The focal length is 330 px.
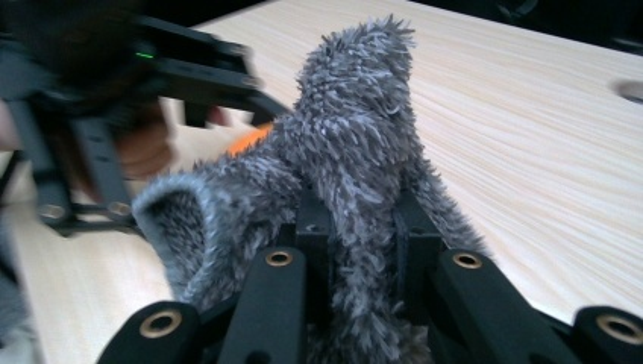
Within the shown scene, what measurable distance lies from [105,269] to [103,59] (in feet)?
0.498

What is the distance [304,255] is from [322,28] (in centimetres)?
50.0

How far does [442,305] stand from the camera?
0.064 metres

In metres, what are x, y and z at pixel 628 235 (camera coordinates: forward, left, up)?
(0.217, -0.204, -0.036)

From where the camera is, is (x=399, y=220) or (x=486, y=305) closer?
(x=486, y=305)

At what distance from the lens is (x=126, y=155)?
185mm

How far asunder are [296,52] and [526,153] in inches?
12.22

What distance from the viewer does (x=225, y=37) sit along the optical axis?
0.504m

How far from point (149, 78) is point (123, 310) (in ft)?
0.473

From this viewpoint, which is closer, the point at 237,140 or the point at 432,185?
the point at 432,185

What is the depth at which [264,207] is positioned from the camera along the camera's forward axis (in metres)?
0.091

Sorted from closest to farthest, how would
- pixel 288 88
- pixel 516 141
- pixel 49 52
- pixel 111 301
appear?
pixel 49 52 < pixel 111 301 < pixel 516 141 < pixel 288 88

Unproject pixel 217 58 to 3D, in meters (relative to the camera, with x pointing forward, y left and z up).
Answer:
(0.183, 0.057, 0.069)

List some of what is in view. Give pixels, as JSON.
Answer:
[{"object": "orange plush", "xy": [250, 138]}]

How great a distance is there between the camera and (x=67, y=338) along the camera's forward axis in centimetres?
19.5

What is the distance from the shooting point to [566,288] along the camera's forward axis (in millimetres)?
196

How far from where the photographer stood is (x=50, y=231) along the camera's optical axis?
25.4 centimetres

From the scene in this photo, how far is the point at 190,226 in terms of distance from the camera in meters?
0.098
